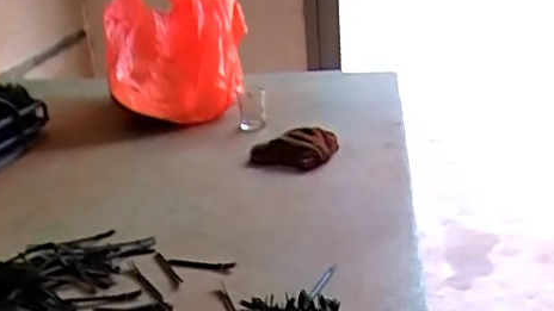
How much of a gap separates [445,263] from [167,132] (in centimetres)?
87.0

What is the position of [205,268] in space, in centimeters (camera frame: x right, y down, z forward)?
(-8.7, 13.9, 82.3)

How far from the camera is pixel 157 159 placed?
42.60 inches

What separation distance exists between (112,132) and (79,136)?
2.51 inches

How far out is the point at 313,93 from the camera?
4.249ft

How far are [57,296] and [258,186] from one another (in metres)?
0.331

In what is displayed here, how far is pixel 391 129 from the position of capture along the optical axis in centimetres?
112.6

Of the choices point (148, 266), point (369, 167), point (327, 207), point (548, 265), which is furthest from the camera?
point (548, 265)

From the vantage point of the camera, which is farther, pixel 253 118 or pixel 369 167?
pixel 253 118

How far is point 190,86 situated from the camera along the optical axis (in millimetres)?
1219

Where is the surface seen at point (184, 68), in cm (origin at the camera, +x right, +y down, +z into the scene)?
(-16.9, -15.9, 122.3)

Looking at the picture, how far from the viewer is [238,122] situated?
3.936 ft

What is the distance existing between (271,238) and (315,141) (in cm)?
22.2

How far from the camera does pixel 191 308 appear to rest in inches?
29.29

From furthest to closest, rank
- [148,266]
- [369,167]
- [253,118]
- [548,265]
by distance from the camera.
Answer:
[548,265], [253,118], [369,167], [148,266]

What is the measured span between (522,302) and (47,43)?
4.510 ft

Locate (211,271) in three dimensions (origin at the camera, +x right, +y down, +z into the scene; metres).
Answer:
(-0.079, 0.140, 0.813)

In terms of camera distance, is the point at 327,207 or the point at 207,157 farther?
the point at 207,157

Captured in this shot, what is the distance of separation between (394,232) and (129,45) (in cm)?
63.7

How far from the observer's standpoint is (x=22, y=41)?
5.491 ft

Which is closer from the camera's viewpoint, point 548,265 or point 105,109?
point 105,109

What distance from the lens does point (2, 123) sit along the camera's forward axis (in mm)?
1100

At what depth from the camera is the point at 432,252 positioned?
5.774 ft
